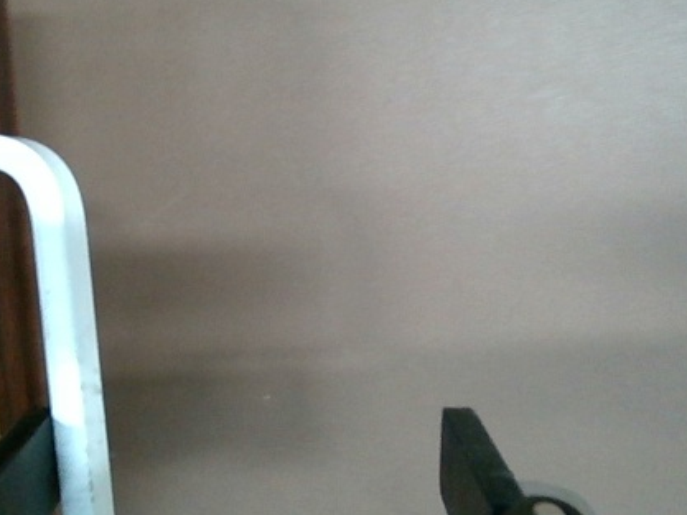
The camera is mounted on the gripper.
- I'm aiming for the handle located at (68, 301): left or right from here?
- left
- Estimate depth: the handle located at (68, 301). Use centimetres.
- 13.6 cm
